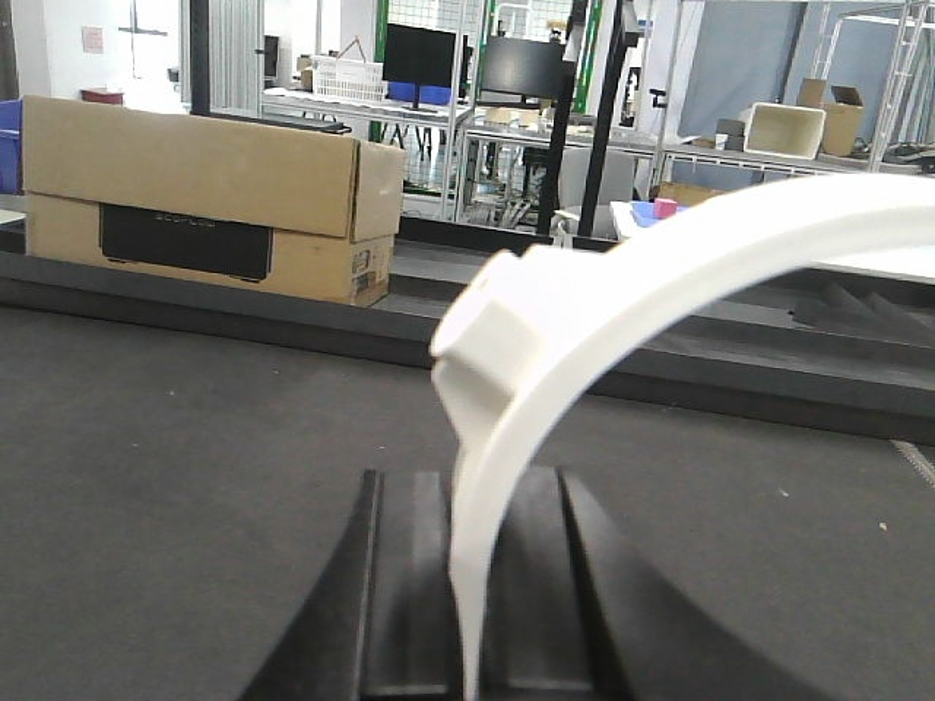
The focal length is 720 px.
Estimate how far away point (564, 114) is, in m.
1.791
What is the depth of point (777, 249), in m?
0.083
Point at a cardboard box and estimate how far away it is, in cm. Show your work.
Location: (278, 211)
Edges: (195, 280), (218, 119)
Apparent span = sqrt((218 - 195)**2 + (280 - 119)**2) = 163 px
Physical span ~ 21.7 cm
Depth = focal length * physical span / apparent span = 720 * 21.7 / 163 = 95.9 cm
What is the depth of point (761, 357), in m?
1.149
